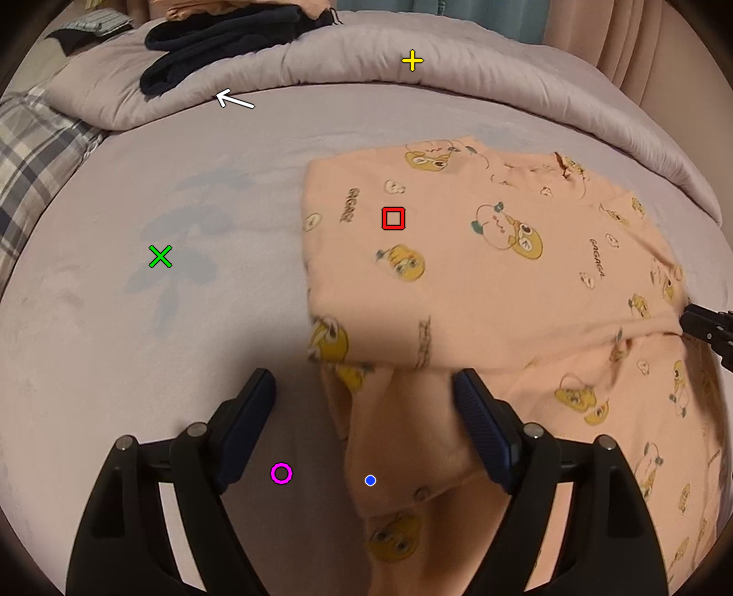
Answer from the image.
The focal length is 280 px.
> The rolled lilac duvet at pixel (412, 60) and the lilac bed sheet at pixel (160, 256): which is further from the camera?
rolled lilac duvet
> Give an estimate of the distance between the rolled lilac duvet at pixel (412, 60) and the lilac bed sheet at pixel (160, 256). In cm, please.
31.6
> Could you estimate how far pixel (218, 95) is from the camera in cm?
25.9
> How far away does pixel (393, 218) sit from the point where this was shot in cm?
13.3
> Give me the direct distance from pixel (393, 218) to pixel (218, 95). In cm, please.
33.7
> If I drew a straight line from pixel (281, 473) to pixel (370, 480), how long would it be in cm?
3.4
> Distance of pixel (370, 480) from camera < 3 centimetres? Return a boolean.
false
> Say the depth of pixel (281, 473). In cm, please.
8.4
